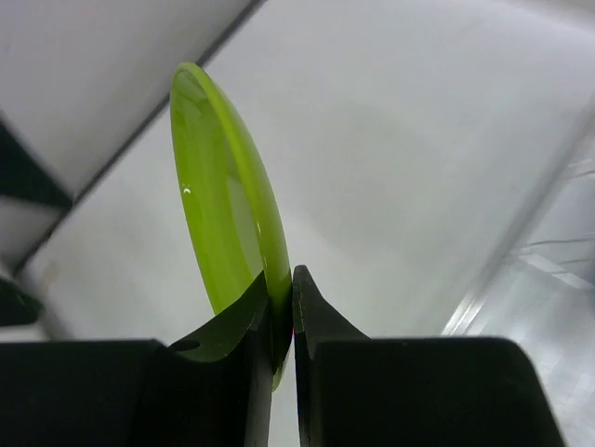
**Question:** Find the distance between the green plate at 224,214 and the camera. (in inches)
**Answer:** 8.3 in

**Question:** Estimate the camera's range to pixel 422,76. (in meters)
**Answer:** 0.464 m

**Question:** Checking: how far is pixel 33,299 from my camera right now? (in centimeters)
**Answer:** 16.8 cm

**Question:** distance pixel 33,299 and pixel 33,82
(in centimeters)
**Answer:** 44.9 cm

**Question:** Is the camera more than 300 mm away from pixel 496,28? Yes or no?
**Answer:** yes

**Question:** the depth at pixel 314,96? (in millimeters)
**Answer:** 498 mm

